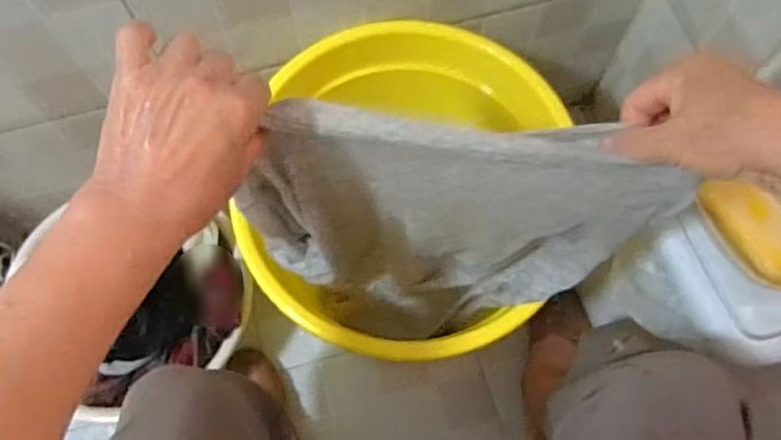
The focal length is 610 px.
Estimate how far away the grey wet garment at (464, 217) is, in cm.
53.5
